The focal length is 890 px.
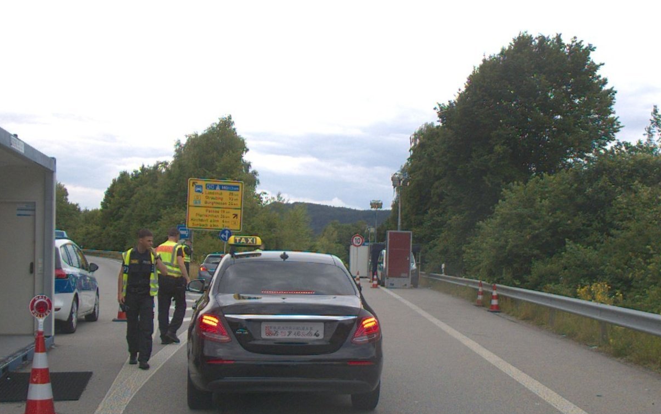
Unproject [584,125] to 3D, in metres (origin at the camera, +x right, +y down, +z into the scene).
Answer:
(12.25, -3.75, 43.26)

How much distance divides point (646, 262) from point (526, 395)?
34.0 ft

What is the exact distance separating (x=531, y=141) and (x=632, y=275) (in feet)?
72.6

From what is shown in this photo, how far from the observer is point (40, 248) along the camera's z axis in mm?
13884

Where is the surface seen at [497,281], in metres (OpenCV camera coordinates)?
(5.14, 2.19, 27.35)

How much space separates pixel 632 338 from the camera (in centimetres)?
1434

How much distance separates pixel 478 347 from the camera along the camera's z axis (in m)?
14.8

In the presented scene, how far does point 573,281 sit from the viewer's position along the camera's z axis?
23317 mm

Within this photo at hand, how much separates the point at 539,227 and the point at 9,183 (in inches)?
669

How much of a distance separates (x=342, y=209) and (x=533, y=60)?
11.8m

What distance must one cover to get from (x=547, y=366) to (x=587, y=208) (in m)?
14.8

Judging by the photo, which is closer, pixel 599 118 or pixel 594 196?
pixel 594 196

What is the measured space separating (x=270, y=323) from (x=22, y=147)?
17.0 ft

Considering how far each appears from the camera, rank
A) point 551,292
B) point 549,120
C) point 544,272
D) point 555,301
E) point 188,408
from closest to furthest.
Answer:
point 188,408, point 555,301, point 551,292, point 544,272, point 549,120

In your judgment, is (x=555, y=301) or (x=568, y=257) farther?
(x=568, y=257)

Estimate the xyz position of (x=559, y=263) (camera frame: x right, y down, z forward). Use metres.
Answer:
(6.44, 1.52, 25.04)

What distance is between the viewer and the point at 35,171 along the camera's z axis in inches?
547

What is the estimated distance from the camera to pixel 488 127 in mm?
43724

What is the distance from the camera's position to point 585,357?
13709 millimetres

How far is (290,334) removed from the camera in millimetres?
7701

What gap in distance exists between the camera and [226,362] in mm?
7469

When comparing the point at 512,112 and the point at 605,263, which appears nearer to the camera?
the point at 605,263

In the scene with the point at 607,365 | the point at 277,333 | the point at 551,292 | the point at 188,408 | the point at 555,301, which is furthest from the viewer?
the point at 551,292
